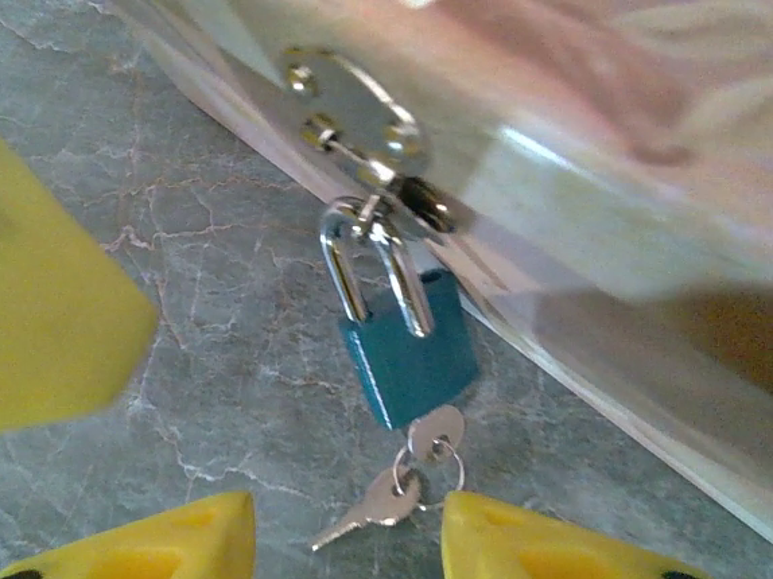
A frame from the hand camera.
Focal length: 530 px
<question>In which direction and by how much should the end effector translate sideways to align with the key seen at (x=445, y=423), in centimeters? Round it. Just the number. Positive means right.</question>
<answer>+2</answer>
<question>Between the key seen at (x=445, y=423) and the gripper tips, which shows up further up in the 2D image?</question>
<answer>The key seen at (x=445, y=423)</answer>
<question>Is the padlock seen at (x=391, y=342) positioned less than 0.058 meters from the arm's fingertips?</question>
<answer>Yep</answer>
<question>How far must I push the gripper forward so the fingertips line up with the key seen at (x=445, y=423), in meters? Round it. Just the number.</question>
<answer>0.03</answer>
